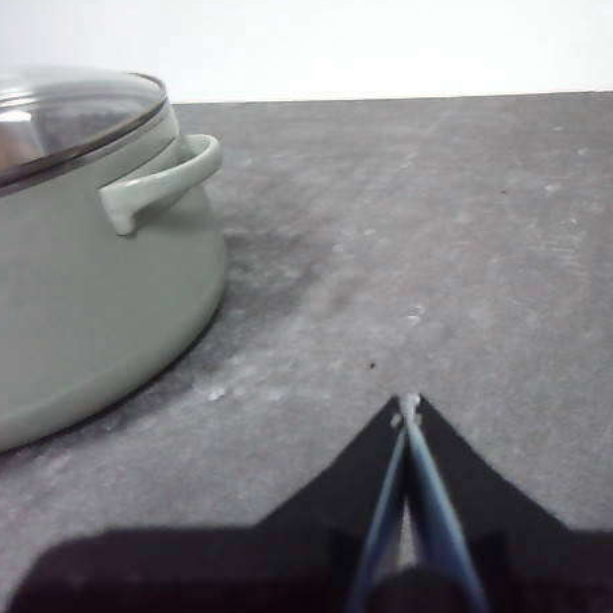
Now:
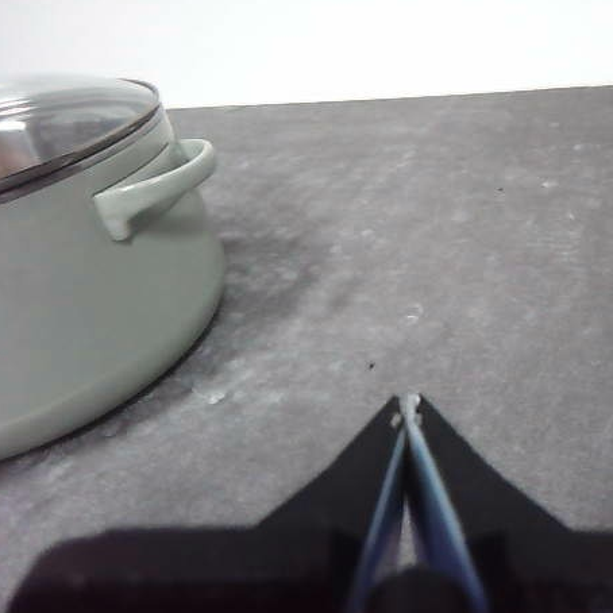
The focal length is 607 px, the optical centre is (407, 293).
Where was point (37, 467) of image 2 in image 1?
[36, 460]
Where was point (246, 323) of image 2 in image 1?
[247, 320]
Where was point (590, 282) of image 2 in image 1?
[592, 287]
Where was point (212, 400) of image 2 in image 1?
[212, 396]
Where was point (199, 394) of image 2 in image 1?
[199, 391]
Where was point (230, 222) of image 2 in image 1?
[232, 218]
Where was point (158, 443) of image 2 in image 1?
[158, 438]
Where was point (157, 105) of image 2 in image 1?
[163, 100]
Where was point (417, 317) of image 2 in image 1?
[419, 318]
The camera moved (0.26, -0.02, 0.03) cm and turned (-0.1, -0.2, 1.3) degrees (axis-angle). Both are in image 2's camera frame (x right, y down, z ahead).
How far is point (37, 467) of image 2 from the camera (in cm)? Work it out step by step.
Match in image 1: (36, 460)
Lens distortion: small
Corrected for the turn = (36, 460) rotated by (0.1, 0.2, -1.3) degrees = (43, 467)
Disparity in x = 43 - 37 = 6 px, too small to triangulate
Depth ≈ 31.1 cm
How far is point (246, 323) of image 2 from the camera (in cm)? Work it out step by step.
Match in image 1: (247, 320)
Lens distortion: small
Corrected for the turn = (247, 320) rotated by (0.1, 0.2, -1.3) degrees = (250, 323)
Disparity in x = 250 - 246 = 4 px, too small to triangulate
Depth ≈ 39.9 cm
